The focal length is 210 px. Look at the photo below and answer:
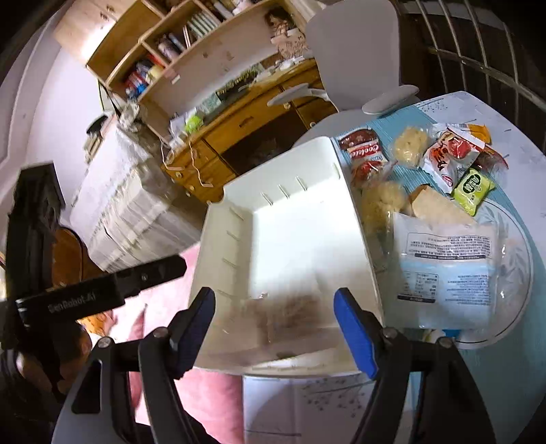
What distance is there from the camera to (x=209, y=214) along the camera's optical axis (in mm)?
373

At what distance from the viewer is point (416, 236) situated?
0.187 meters

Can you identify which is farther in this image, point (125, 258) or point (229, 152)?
point (125, 258)

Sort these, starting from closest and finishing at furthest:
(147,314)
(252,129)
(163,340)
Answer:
(163,340)
(147,314)
(252,129)

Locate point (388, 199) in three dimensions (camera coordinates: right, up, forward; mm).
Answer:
(155, 48, 250)

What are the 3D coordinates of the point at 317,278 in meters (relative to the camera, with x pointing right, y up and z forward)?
(0.061, -0.061, 0.282)

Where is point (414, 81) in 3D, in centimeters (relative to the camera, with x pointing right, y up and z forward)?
(58.1, 63.4, 53.5)

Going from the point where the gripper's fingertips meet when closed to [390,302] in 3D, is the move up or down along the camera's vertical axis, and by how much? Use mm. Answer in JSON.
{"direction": "down", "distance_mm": 42}

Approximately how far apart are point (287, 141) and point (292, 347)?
1.521 meters

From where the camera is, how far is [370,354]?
6.3 centimetres

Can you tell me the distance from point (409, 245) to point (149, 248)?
1743 millimetres

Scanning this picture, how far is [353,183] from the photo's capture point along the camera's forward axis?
30.1cm

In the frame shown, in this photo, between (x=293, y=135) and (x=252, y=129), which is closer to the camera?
(x=252, y=129)

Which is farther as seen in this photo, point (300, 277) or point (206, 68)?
point (206, 68)

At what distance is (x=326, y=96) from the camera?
0.817 metres

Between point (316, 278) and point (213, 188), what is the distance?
1146 millimetres

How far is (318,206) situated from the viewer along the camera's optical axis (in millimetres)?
350

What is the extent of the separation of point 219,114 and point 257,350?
1129 millimetres

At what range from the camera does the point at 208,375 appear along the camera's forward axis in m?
0.434

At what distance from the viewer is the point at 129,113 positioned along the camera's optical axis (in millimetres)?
918

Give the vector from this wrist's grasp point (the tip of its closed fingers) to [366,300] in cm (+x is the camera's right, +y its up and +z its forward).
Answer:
(10.9, -4.2, 9.4)

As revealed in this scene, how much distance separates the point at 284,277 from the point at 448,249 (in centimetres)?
23.2

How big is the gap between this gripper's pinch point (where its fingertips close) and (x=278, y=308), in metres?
0.176

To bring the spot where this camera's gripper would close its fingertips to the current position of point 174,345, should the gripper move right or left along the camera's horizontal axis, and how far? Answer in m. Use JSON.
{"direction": "left", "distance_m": 0.040}

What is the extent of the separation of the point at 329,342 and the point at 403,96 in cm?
54.9

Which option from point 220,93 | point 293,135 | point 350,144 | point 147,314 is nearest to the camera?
point 350,144

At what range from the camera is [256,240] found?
0.392m
